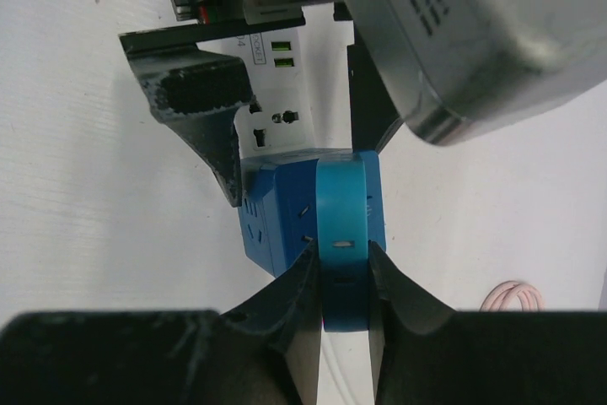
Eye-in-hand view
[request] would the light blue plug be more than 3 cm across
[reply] no
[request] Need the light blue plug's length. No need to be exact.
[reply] 6 cm
